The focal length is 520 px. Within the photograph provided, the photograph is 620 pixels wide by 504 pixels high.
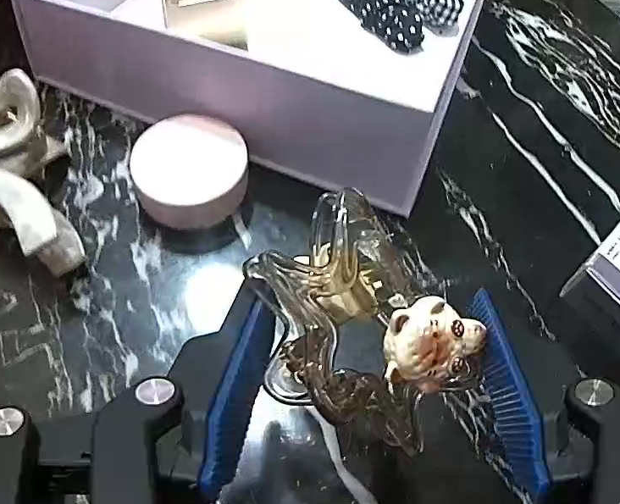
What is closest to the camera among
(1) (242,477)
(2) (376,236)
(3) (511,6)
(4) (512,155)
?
(2) (376,236)

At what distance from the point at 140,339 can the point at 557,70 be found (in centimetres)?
29.0

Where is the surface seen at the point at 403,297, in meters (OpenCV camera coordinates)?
(0.019, 0.010, 0.105)

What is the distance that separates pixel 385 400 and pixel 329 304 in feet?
0.08

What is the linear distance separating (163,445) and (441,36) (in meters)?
0.29

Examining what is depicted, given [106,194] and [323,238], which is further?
[106,194]

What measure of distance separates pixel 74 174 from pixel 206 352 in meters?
0.17

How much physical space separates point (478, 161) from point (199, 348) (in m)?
0.19

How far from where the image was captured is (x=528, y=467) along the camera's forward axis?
2.89 inches

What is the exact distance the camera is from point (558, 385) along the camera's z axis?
8.1 cm

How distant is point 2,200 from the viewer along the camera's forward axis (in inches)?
6.82

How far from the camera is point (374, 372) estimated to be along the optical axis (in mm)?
101

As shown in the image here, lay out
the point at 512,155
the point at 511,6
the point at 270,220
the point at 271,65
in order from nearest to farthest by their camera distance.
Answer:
the point at 271,65, the point at 270,220, the point at 512,155, the point at 511,6

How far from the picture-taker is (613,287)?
0.12 m

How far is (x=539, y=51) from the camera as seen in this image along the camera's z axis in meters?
0.31

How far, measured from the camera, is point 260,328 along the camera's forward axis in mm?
107

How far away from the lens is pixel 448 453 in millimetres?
169

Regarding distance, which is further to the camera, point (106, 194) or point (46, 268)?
point (106, 194)

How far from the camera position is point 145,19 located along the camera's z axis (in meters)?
0.29

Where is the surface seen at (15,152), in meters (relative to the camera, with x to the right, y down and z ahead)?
(-0.128, -0.037, 0.196)

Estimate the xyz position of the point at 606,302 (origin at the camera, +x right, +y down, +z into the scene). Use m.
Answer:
(0.075, 0.016, 0.118)

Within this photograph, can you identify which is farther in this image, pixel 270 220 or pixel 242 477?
pixel 270 220

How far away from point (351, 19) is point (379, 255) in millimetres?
244
